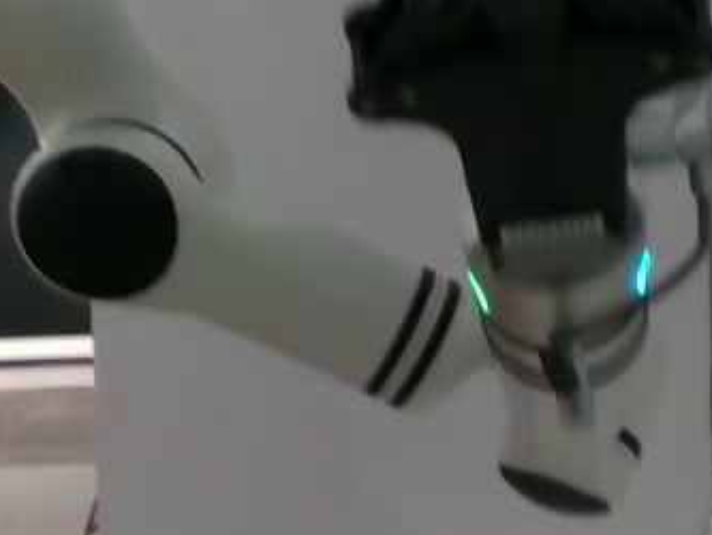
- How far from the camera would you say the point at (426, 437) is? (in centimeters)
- approximately 85 centimeters
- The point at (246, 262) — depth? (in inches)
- approximately 19 inches
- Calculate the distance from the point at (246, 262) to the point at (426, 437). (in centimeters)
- approximately 39 centimeters
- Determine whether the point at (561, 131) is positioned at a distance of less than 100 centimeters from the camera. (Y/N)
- Y
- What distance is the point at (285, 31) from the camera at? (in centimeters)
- approximately 84 centimeters
